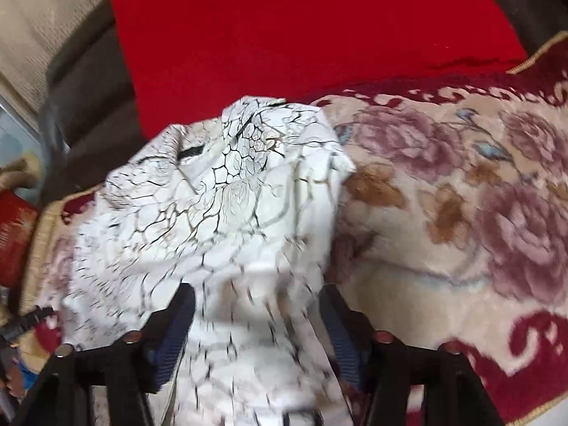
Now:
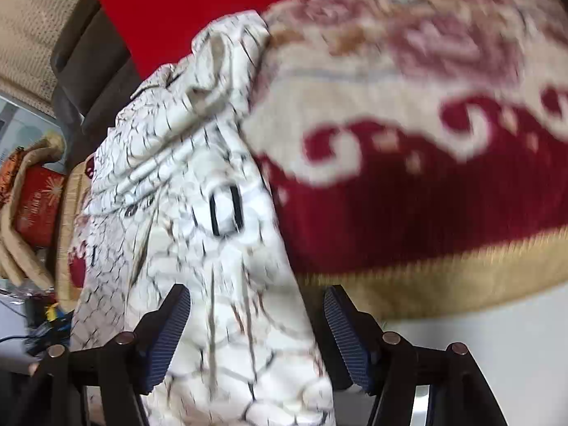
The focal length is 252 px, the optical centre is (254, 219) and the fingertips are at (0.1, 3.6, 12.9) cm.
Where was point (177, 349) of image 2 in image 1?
out of view
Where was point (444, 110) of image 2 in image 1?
[513, 333]
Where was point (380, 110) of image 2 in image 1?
[466, 331]
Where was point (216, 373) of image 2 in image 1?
out of view
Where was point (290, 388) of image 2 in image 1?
out of view
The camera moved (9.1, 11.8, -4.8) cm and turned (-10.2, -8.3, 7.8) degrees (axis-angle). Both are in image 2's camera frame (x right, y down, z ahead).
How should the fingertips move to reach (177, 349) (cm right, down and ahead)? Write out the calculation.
In image 1: out of view, so can't triangulate
Depth ≈ 18.0 cm
Right of the camera ≈ -6.4 cm
Down from the camera ≈ 10.7 cm
From the fingertips = (right, down, depth) − fingertips = (-6.4, 10.7, 18.0) − (0.1, 3.6, 12.9) = (-6.5, 7.1, 5.1) cm
Would the fingertips close on that exact spot? no
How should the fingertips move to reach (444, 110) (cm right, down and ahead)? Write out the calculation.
In image 1: (513, 333)
Lens distortion: too large to triangulate
Depth ≈ 12.7 cm
Right of the camera ≈ 13.4 cm
Down from the camera ≈ -7.7 cm
From the fingertips = (right, down, depth) − fingertips = (13.4, -7.7, 12.7) − (0.1, 3.6, 12.9) = (13.3, -11.3, -0.2) cm
Would the fingertips close on that exact spot? no
